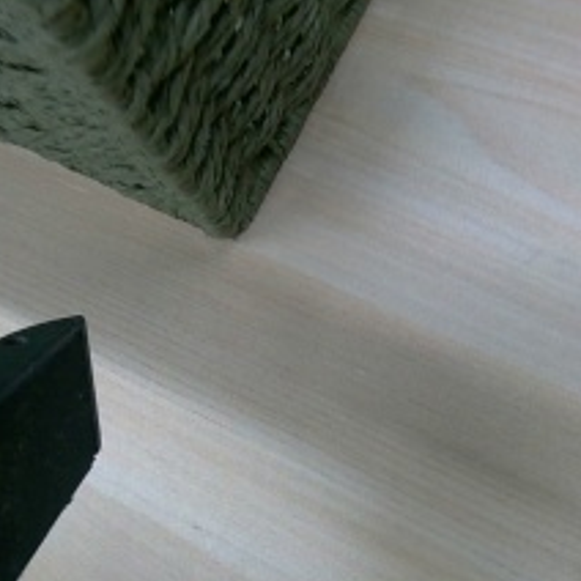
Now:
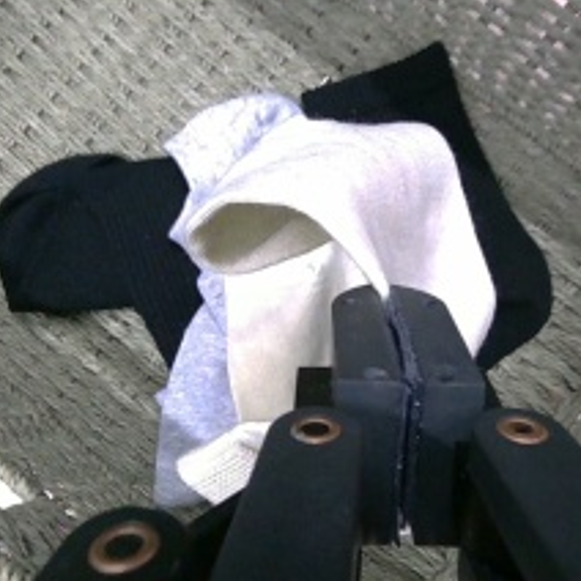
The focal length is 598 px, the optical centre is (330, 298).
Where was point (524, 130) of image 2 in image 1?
out of view
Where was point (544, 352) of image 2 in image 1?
out of view
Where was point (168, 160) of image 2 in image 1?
out of view
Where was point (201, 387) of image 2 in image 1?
out of view
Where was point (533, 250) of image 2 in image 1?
out of view
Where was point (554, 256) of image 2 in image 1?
out of view
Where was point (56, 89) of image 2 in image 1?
out of view
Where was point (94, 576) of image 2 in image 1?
on the gripper
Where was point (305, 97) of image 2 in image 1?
out of view
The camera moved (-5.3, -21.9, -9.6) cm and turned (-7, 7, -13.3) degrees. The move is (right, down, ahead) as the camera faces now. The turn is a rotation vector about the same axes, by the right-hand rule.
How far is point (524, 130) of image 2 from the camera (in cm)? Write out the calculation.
In image 1: out of view, so can't triangulate
Estimated depth: about 29.0 cm
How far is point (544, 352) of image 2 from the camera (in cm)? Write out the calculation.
In image 1: out of view, so can't triangulate
Estimated depth: about 27.9 cm
